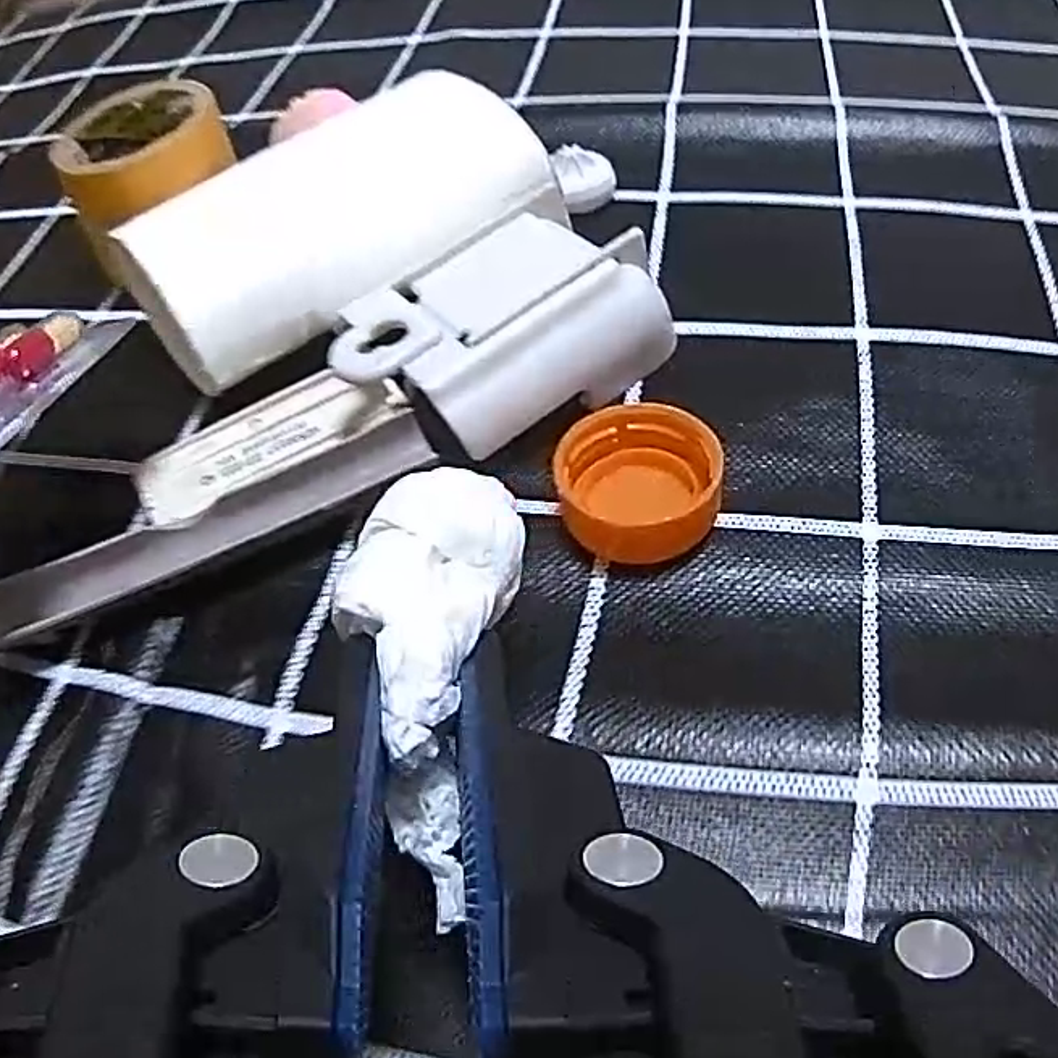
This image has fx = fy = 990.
Query: If the orange bottle cap at (638, 485) were shoved straight away from the yellow tape roll at (142, 149), which way would it slide in the camera's view, left or right?
Result: right
Query: Suppose the arm on whichever side of the frame is closer handles the yellow tape roll at (142, 149). Is that the left-side arm?
Result: yes
Query: Would tapping the metal strip from the right move it closer to the middle of the image?
Result: no
Query: After a quarter turn clockwise of the image, which of the yellow tape roll at (142, 149) or the metal strip lies closer to the left edge?
Result: the metal strip
Query: An instruction says 'move ___ from the orange bottle cap at (638, 485) to reach the crumpled white tissue' in the camera's view. Which word would make it wrong, left or right?
Result: right
Query: Would a gripper entering from the left border of the photo reach the metal strip sooner than one entering from the right border?
Result: yes
